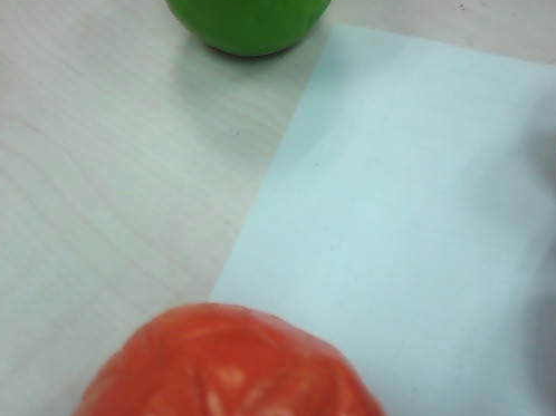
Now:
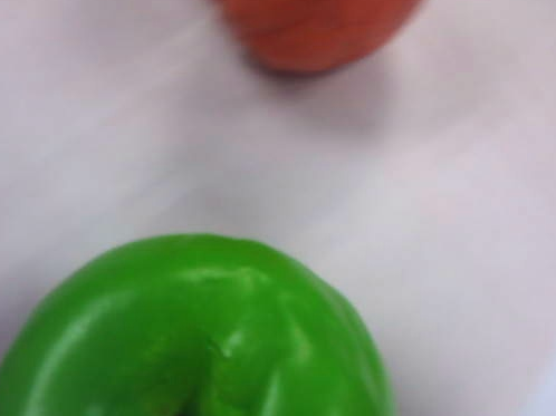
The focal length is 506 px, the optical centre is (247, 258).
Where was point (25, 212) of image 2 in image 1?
out of view
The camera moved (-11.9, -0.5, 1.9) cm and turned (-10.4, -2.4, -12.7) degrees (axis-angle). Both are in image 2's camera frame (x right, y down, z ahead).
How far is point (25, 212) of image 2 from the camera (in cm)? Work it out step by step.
Match in image 1: out of view, so can't triangulate
Estimated depth ≈ 16.6 cm
